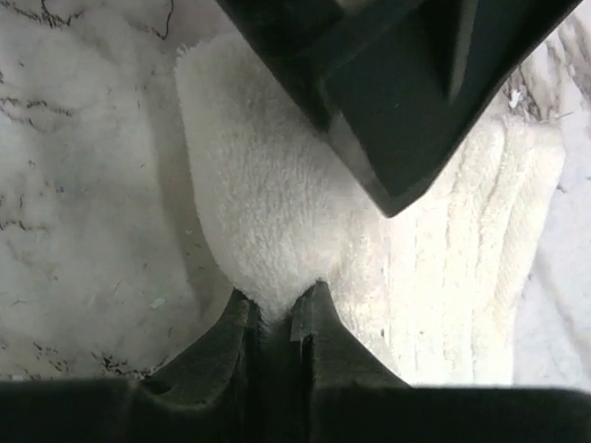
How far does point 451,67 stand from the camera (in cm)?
8.2

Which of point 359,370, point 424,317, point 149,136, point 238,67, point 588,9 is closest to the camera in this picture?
point 359,370

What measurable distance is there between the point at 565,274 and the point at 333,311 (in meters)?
0.188

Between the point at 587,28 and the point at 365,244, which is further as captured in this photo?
the point at 587,28

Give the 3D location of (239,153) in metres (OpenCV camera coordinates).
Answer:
(-0.014, -0.017, 0.125)

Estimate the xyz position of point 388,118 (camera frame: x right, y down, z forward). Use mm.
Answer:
(16, -18, 87)

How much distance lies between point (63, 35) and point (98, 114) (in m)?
0.022

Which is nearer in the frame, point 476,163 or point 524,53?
point 524,53

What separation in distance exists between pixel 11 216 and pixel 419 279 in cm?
13.0

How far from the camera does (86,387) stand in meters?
0.034

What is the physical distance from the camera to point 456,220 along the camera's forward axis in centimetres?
18.1

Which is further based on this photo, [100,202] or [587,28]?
[587,28]

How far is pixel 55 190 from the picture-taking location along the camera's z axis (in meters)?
0.135

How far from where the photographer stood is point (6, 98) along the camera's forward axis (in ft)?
0.423

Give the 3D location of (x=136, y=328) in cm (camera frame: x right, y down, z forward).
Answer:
(-4.7, 3.2, 14.7)

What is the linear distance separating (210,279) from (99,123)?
0.187 feet

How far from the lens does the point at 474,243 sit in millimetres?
185

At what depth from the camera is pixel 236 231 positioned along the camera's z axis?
5.00 inches

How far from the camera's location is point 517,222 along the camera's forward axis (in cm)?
19.1

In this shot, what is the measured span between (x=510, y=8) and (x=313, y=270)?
0.259 feet

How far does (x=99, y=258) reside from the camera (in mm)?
142

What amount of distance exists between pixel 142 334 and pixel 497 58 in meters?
0.120

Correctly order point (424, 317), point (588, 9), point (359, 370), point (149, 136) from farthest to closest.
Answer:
point (588, 9)
point (424, 317)
point (149, 136)
point (359, 370)
